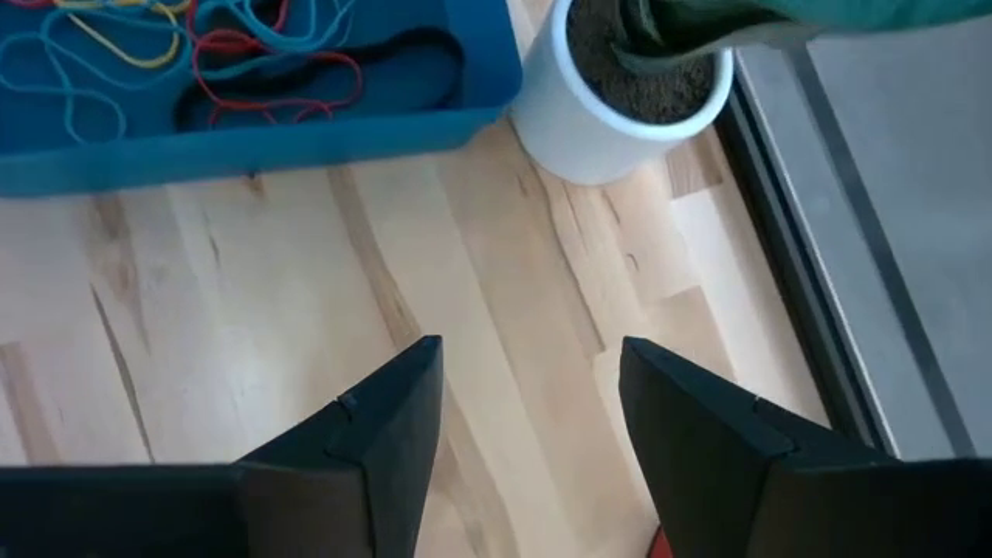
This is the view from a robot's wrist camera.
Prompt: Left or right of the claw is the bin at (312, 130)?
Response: For alignment with the bin at (312, 130), the direction of travel is left.

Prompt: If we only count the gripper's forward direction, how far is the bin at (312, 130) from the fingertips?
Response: The forward offset of the bin at (312, 130) from the gripper's fingertips along the gripper's axis is 12.3 centimetres.

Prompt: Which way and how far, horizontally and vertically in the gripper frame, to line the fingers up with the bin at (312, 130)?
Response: Aligning the claw with the bin at (312, 130) in the gripper frame takes 8.6 centimetres left and 4.0 centimetres up.

